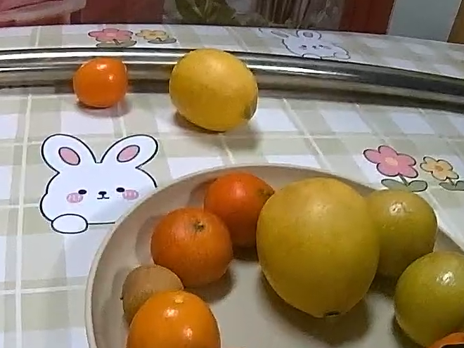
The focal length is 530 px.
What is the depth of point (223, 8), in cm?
66.0
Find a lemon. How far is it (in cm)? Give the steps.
Position in the image: (211, 91)
Edge pixels: (169, 90), (258, 90)
Size in pixels = 258 - 169 = 89 px
Physical size ~ 5.5 cm
Depth = focal length * physical size / size in pixels = 530 * 5.5 / 89 = 32.8 cm
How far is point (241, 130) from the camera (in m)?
0.339
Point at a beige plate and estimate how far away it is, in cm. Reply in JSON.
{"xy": [105, 279], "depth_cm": 20.4}
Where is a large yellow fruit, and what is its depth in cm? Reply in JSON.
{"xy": [316, 243], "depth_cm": 20.2}
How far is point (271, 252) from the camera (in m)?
0.212
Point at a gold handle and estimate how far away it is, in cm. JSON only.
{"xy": [316, 74], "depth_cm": 38.1}
